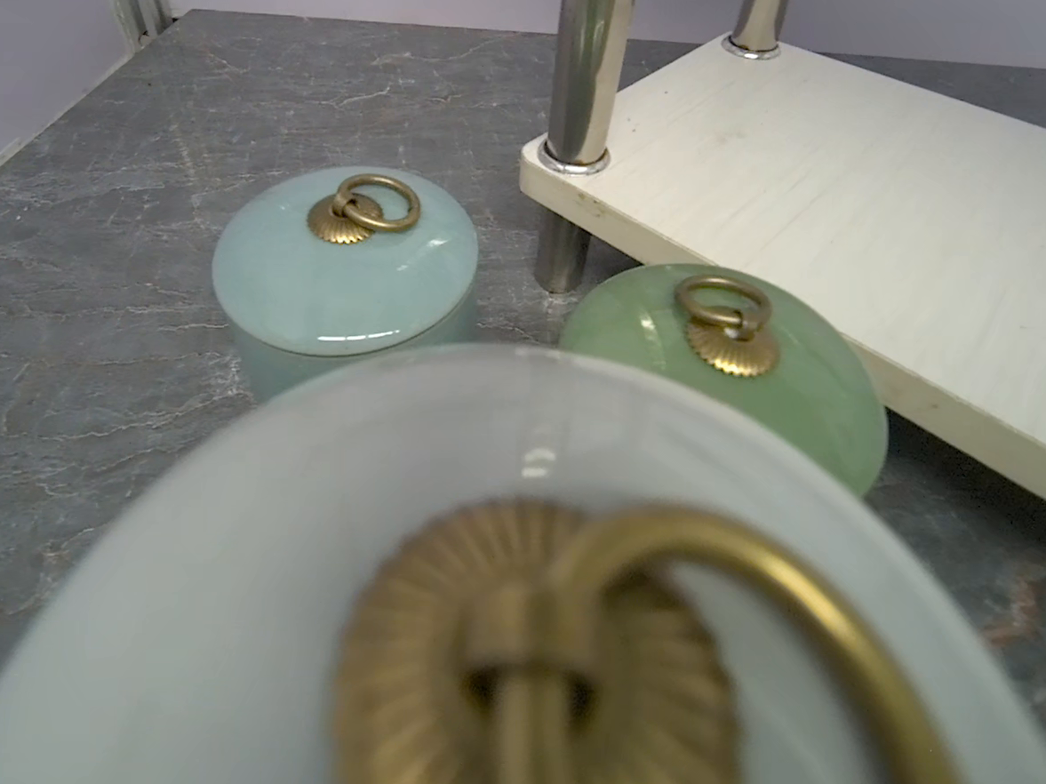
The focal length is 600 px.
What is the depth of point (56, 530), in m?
0.211
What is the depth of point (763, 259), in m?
0.213
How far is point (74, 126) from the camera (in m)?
0.398
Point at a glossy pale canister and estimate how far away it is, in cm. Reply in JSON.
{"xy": [325, 304], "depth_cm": 16.2}
